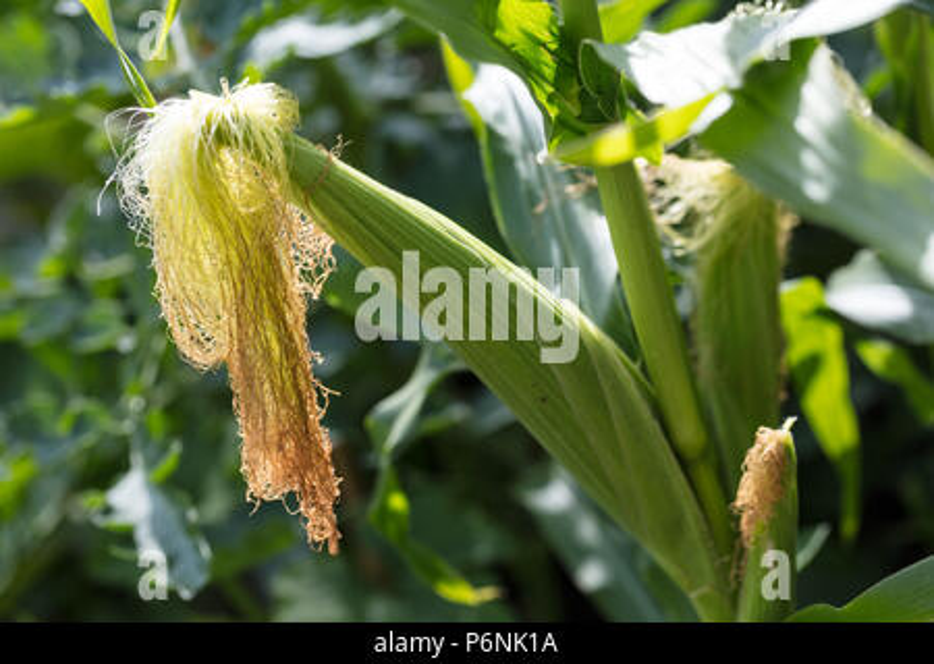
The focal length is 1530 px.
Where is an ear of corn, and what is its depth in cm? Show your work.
Pixel: (260, 318)
Endpoints: (127, 160), (725, 571)
Size in pixels = √((725 − 127)² + (571 − 160)²) = 726 px
Real size ≈ 25.5 cm
Depth = focal length × real size ÷ size in pixels = 1530 × 25.5 ÷ 726 = 53.7 cm
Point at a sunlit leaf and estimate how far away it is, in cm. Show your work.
Pixel: (540, 194)
Endpoints: (449, 50), (634, 353)
Size in pixels = √((634 − 449)² + (353 − 50)²) = 355 px
Real size ≈ 14.9 cm
Depth = focal length × real size ÷ size in pixels = 1530 × 14.9 ÷ 355 = 64.2 cm
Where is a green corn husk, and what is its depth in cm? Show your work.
Pixel: (532, 389)
Endpoints: (299, 140), (731, 617)
Size in pixels = √((731 − 299)² + (617 − 140)²) = 644 px
Real size ≈ 23.3 cm
Depth = focal length × real size ÷ size in pixels = 1530 × 23.3 ÷ 644 = 55.4 cm
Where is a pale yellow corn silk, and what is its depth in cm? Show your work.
Pixel: (239, 279)
Endpoints: (194, 92), (310, 540)
Size in pixels = √((310 − 194)² + (540 − 92)²) = 463 px
Real size ≈ 16.1 cm
Depth = focal length × real size ÷ size in pixels = 1530 × 16.1 ÷ 463 = 53.2 cm
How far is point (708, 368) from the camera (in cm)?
61.3
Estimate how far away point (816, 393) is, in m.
0.73
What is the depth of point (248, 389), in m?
0.54
